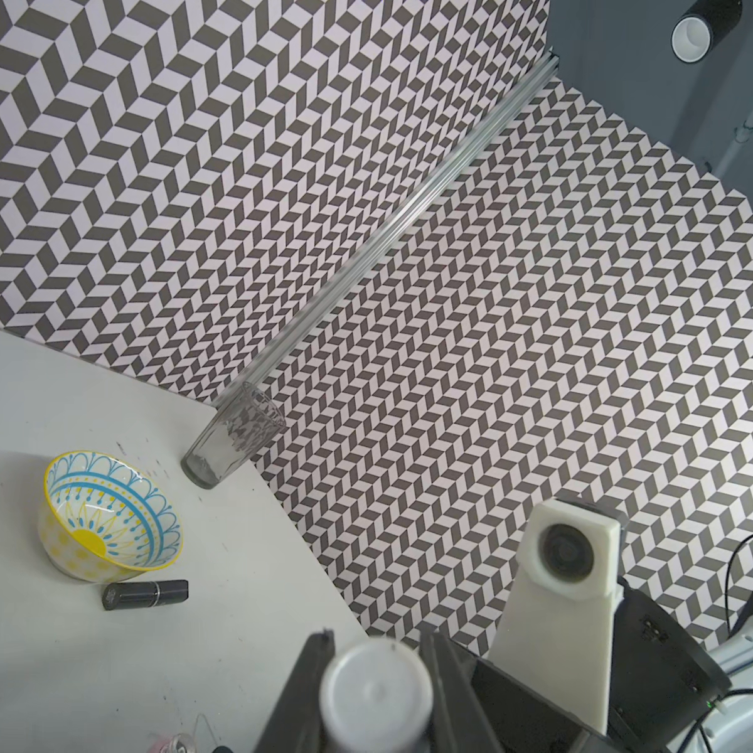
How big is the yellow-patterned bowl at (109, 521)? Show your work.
Physical size: about 12.2 cm
Opposite edges: (41, 509), (180, 528)
Size in pixels = sqrt((180 - 41)^2 + (528 - 509)^2) = 140 px
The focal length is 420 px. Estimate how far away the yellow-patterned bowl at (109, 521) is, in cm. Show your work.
Distance from the camera = focal length * physical size / size in pixels = 420 * 12.2 / 140 = 36.6 cm
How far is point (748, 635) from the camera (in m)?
0.324
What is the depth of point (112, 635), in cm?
33.5
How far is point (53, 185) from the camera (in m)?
0.451
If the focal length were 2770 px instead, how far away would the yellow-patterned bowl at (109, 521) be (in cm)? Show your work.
Distance from the camera = focal length * physical size / size in pixels = 2770 * 12.2 / 140 = 241.4 cm
